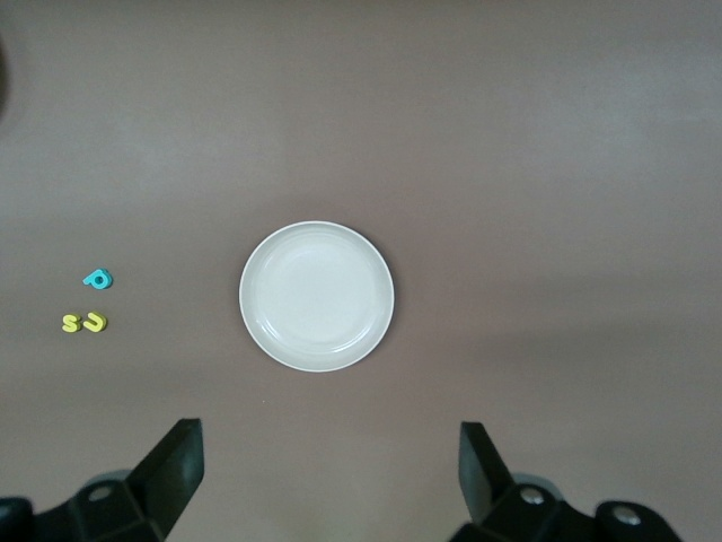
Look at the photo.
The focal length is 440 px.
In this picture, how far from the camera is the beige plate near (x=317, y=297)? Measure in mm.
578 mm
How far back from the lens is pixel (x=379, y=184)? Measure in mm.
557 mm
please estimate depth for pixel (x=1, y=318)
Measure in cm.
59.9 cm
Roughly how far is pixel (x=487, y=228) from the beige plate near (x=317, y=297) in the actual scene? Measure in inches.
9.4 in
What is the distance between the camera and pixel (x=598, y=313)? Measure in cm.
57.9 cm
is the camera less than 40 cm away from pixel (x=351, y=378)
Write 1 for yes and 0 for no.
0
